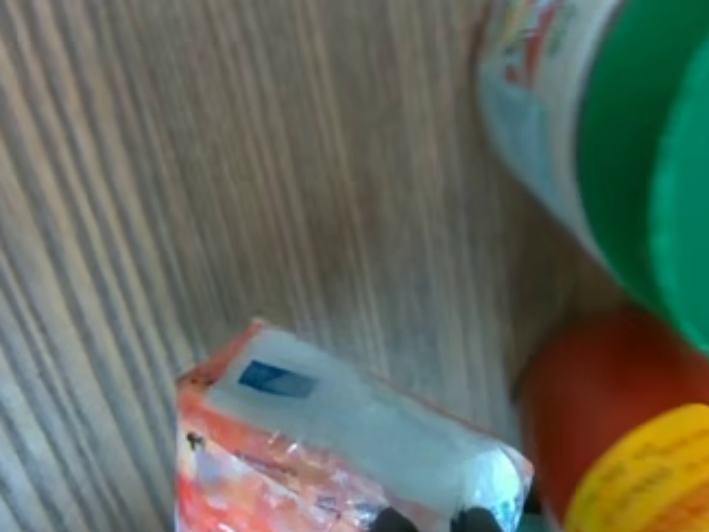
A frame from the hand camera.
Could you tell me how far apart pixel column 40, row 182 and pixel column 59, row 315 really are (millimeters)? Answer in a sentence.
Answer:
The distance is about 32 millimetres.
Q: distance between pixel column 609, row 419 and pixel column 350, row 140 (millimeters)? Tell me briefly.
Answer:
Estimated: 84 millimetres.
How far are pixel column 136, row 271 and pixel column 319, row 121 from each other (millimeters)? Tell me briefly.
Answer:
Somewhere around 54 millimetres.
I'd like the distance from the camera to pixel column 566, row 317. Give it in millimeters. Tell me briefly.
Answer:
185 millimetres or so.
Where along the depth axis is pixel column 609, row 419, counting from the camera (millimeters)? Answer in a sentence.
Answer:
It's about 146 millimetres away.
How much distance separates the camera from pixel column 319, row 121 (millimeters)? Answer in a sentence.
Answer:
The camera is 158 millimetres from pixel column 319, row 121.
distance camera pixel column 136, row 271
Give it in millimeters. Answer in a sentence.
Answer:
The camera is 168 millimetres from pixel column 136, row 271.
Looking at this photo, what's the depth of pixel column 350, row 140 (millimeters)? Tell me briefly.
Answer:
Close to 160 millimetres.
